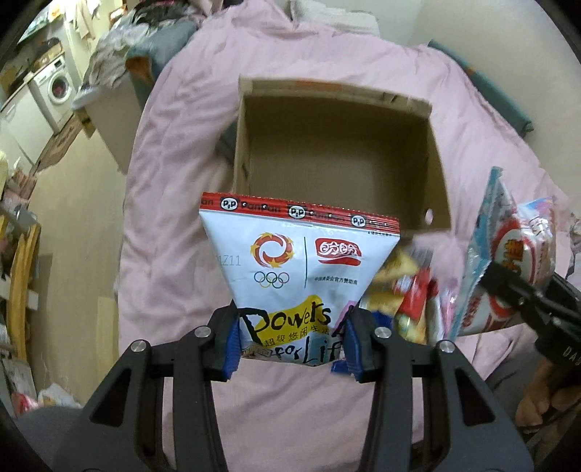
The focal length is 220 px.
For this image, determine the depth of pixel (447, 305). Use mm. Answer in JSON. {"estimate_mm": 271}
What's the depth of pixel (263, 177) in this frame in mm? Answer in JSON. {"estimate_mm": 336}
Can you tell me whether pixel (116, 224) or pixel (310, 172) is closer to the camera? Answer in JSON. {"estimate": "pixel (310, 172)"}
